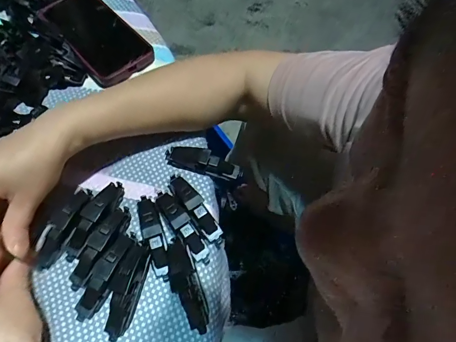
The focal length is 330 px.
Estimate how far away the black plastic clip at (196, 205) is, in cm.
31.8
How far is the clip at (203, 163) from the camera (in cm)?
34.1
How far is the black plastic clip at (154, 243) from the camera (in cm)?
30.6
